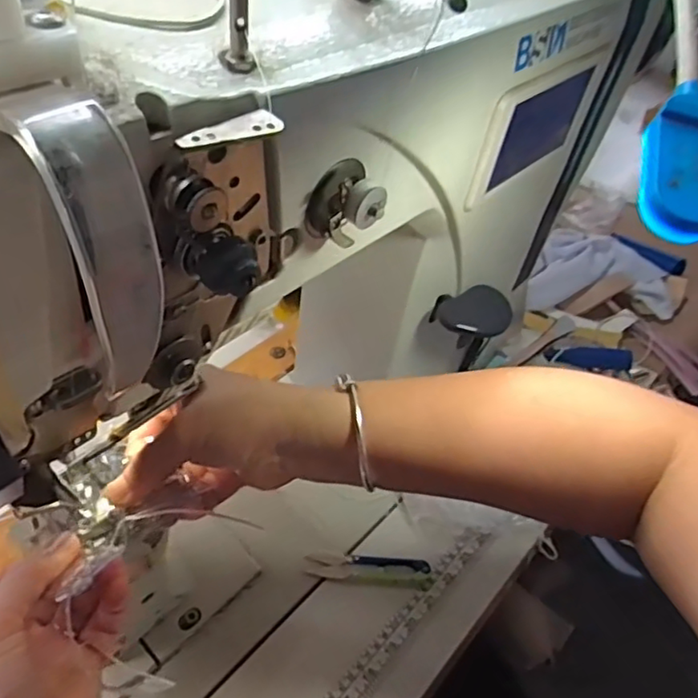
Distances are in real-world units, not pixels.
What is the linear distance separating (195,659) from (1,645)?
221mm

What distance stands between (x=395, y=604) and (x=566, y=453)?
261 millimetres

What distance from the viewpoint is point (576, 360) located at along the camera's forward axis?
27.31 inches

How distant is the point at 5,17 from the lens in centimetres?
16.0

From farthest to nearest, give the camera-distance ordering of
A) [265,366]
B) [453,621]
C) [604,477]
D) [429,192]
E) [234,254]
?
[265,366]
[453,621]
[429,192]
[604,477]
[234,254]

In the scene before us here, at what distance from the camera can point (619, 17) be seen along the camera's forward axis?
40.5 cm

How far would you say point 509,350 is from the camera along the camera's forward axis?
0.738 meters

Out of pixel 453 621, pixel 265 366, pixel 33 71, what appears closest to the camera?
pixel 33 71

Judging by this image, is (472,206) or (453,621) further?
(453,621)

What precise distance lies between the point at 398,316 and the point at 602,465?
0.217 meters

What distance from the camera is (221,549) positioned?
1.675 feet

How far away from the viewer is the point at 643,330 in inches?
29.44

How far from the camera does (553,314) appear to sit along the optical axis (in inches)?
30.64

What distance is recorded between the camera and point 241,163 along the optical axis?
234 mm

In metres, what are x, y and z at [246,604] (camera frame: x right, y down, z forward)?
(-0.081, 0.203, 0.506)

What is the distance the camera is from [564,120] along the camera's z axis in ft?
1.426

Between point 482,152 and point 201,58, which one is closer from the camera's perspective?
point 201,58

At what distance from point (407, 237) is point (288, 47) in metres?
0.203

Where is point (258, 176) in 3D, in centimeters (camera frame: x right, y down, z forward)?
(-3.6, -6.8, 24.3)

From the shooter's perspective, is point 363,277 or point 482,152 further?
point 363,277

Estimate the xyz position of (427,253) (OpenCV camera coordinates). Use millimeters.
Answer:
(55, -68, 438)

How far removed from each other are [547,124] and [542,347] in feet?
1.186

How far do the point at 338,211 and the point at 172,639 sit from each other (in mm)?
362
